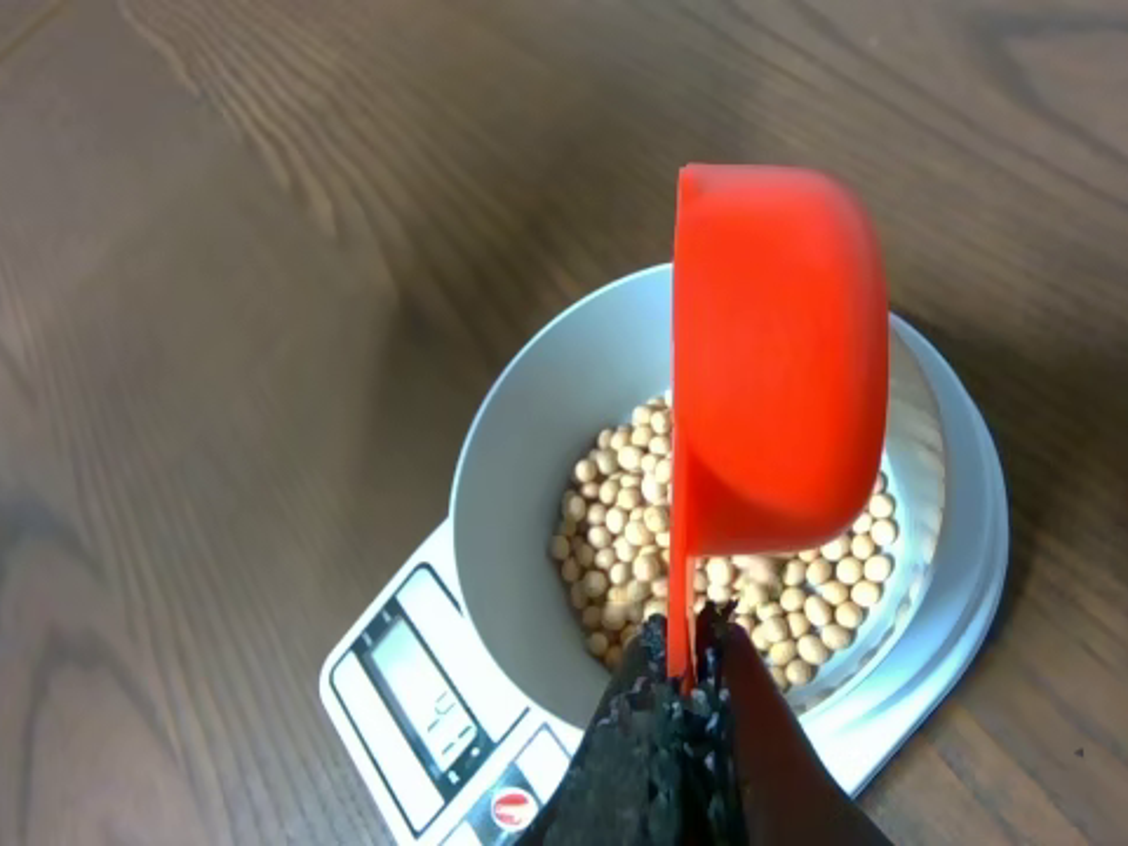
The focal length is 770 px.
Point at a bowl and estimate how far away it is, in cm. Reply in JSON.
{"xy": [588, 367], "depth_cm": 21.5}
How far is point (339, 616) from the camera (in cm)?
29.1
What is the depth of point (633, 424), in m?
0.227
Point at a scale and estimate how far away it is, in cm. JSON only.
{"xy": [457, 750], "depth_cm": 23.4}
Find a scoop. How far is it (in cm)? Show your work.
Location: (781, 297)
Edge pixels: (675, 424), (882, 427)
Size in pixels = sqrt((882 - 675)**2 + (427 - 424)**2) = 207 px
Physical size ~ 2.7 cm
Distance from the camera = focal length * physical size / size in pixels = 770 * 2.7 / 207 = 10.0 cm
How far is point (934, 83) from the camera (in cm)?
30.7
